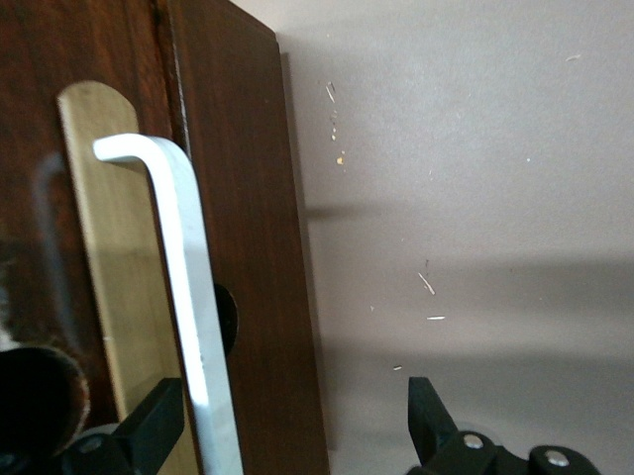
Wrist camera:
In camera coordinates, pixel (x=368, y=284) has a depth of 26.5 cm.
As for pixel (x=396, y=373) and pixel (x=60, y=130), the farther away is pixel (x=396, y=373).
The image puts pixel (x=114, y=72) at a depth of 14.2 cm.
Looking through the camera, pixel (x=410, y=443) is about 27.0 cm away.
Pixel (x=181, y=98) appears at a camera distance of 16.9 cm.
